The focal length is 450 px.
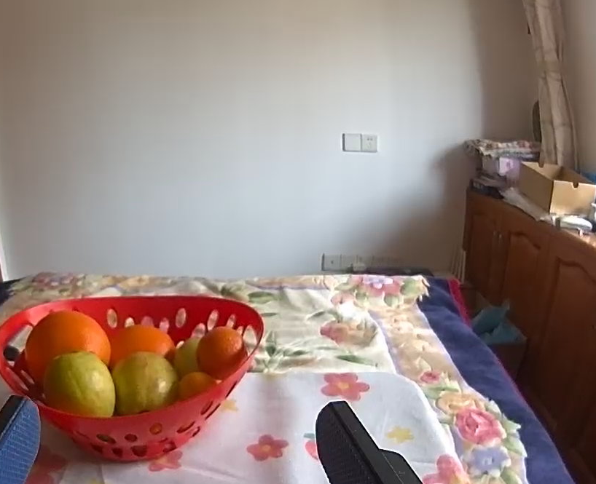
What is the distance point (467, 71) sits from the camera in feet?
6.77

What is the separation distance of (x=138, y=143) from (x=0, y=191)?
851 millimetres

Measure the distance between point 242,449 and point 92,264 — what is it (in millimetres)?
2100

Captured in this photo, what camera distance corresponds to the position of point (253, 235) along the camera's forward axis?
2.22 metres

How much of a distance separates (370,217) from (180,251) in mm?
977

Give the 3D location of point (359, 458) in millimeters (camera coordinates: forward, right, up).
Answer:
(90, 16, -46)

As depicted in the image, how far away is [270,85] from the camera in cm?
203.4

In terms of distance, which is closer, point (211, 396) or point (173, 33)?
point (211, 396)

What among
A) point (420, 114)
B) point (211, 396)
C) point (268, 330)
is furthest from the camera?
point (420, 114)

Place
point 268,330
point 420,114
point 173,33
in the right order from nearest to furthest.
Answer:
point 268,330, point 173,33, point 420,114

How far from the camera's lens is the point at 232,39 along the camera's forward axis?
1960 mm

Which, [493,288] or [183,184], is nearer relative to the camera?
[493,288]

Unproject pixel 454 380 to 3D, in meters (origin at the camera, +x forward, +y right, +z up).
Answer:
(0.971, 0.379, -0.305)

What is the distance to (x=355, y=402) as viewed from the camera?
451 millimetres

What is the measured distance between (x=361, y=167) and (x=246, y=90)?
65.6 centimetres

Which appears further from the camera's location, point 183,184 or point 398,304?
point 183,184

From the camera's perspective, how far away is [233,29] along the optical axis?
194.8cm

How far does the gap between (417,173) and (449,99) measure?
422mm

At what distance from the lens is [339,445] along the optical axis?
100 mm

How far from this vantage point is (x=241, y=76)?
201.4cm

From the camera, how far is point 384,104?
2094 millimetres

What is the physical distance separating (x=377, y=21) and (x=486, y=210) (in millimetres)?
1015

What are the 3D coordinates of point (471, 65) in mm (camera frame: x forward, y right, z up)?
(2057, 930, 891)
